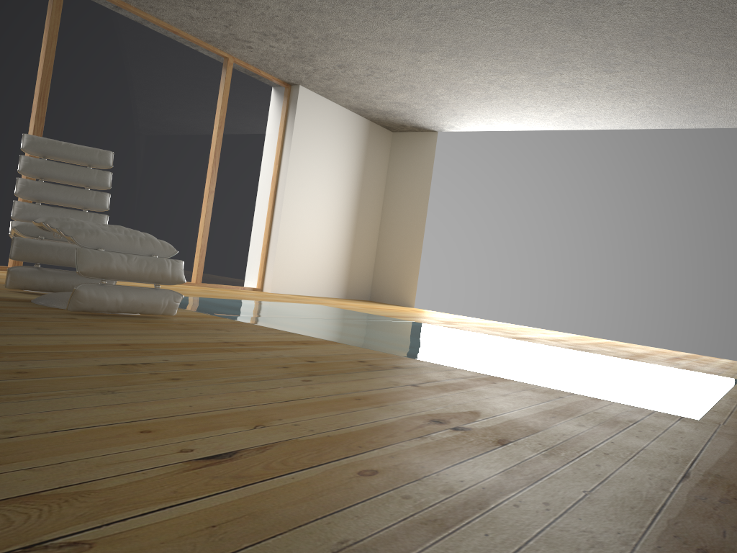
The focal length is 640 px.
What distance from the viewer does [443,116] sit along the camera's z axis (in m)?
7.96

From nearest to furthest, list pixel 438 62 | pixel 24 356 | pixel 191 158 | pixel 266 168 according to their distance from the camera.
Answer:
pixel 24 356 < pixel 438 62 < pixel 191 158 < pixel 266 168

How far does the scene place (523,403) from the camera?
7.04 ft

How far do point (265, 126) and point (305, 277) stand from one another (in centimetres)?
189

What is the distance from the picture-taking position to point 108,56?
5.58m

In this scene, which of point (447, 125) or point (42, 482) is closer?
point (42, 482)

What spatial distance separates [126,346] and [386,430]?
1116mm

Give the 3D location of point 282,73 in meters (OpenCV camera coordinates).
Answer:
(-0.96, -2.04, 7.11)

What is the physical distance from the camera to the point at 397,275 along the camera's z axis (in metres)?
8.93

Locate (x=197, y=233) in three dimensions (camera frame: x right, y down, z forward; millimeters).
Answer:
(-1768, -245, 6599)

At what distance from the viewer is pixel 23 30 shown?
4965 millimetres

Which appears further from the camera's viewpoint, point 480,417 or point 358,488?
point 480,417

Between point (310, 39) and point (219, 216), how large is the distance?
2.10 meters

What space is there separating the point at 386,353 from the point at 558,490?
185cm

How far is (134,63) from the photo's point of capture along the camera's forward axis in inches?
228

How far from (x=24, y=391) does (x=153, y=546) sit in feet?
2.66

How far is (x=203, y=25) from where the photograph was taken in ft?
19.5

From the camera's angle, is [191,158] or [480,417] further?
[191,158]

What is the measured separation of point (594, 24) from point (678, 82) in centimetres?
145

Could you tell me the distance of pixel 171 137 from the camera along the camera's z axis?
6.22m

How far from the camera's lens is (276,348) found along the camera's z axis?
268 cm

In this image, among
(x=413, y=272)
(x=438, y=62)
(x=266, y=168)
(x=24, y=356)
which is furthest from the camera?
(x=413, y=272)

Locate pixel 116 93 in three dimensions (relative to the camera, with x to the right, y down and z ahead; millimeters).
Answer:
(-2245, -1460, 5677)
